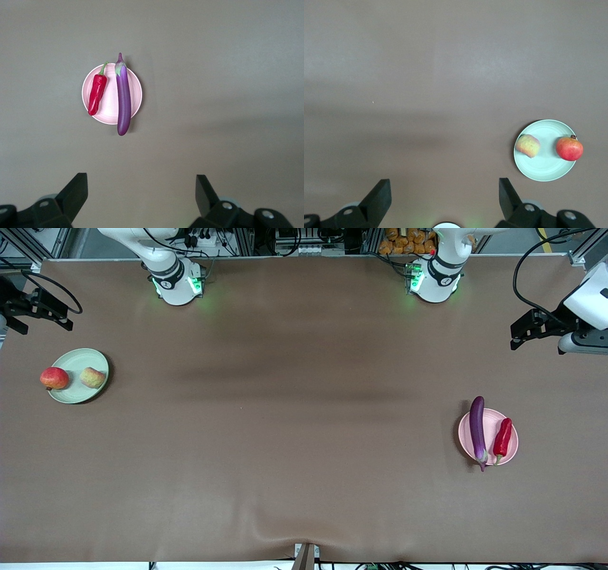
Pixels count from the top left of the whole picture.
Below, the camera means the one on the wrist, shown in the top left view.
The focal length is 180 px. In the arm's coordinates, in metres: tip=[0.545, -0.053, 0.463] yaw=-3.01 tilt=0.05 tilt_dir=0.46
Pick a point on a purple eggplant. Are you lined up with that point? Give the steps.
Purple eggplant: at (124, 97)
Where the gripper would land: (157, 120)
Offset right in the picture ≈ -0.094 m
Offset up in the picture ≈ 0.079 m
Picture right, in the arm's axes = (cos(yaw), sin(yaw)) = (cos(-3.01), sin(-3.01)) = (-0.991, -0.131)
Picture up, in the arm's axes = (-sin(yaw), cos(yaw)) = (0.131, -0.991)
Move = offset right * picture right + offset up * picture up = -0.094 * (-0.991, -0.131) + 0.079 * (0.131, -0.991) = (0.104, -0.066) m
Target = tip + move = (0.545, -0.053) + (0.104, -0.066) = (0.649, -0.119) m
Length of the move = sqrt(0.104^2 + (-0.066)^2) = 0.123 m
Lined up (within 0.02 m)? 0.123 >= 0.02, so no
